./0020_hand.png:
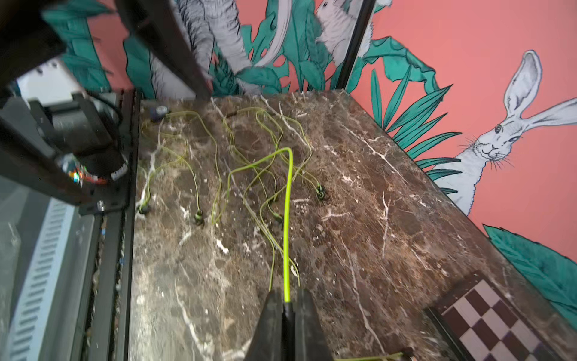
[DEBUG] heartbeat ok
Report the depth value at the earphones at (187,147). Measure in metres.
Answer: The distance from the camera to the earphones at (187,147) is 0.490 m.
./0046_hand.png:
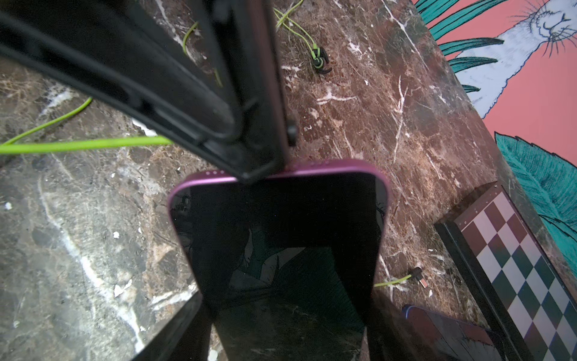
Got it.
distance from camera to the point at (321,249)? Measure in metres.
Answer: Looking through the camera, the point at (321,249) is about 0.069 m away.
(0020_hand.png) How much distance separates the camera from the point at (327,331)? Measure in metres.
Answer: The depth at the point at (327,331) is 0.310 m.
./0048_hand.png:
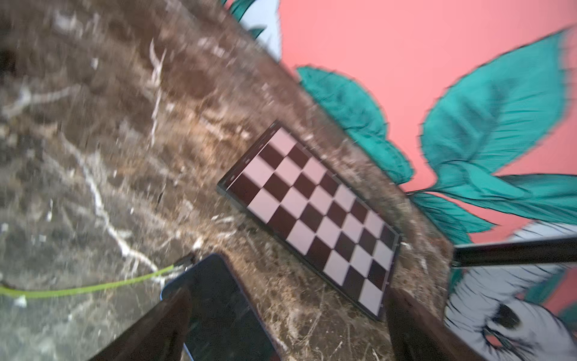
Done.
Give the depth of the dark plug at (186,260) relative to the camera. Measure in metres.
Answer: The range from the camera to the dark plug at (186,260) is 0.233 m.
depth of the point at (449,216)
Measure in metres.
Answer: The distance from the camera to the point at (449,216) comes out to 0.448 m.
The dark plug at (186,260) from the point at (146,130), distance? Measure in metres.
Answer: The vector from the dark plug at (186,260) to the point at (146,130) has a length of 0.165 m.
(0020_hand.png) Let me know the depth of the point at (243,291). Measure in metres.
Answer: The picture puts the point at (243,291) at a depth of 0.325 m.
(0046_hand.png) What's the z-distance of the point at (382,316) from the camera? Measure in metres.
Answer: The camera sees the point at (382,316) at a depth of 0.075 m.
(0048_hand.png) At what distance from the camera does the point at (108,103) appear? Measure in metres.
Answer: The estimated depth of the point at (108,103) from the camera is 0.257 m.
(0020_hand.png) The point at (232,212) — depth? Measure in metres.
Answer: The camera sees the point at (232,212) at a depth of 0.405 m.
